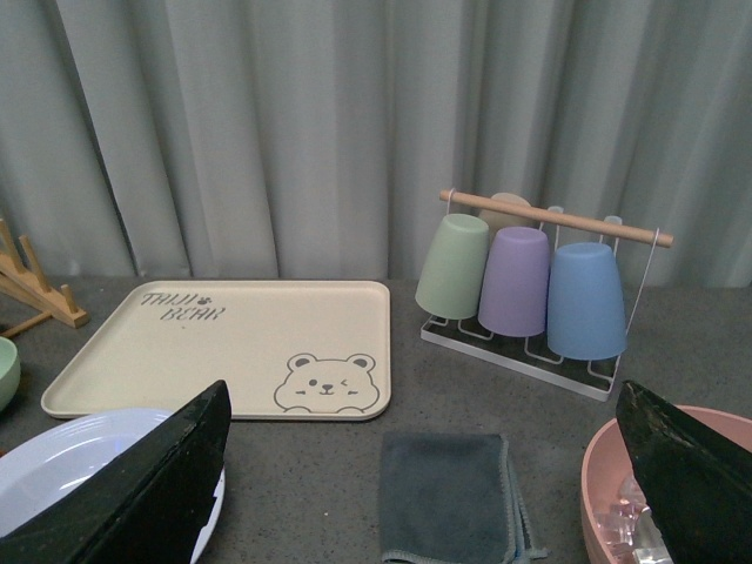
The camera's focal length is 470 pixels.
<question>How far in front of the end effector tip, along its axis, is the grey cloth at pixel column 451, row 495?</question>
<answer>~0.183 metres</answer>
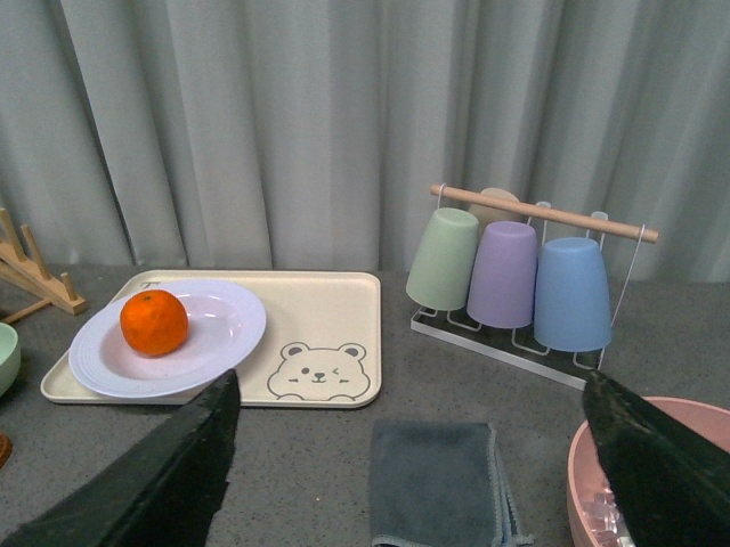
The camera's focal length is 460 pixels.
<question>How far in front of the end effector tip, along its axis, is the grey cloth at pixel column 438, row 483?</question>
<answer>~0.180 metres</answer>
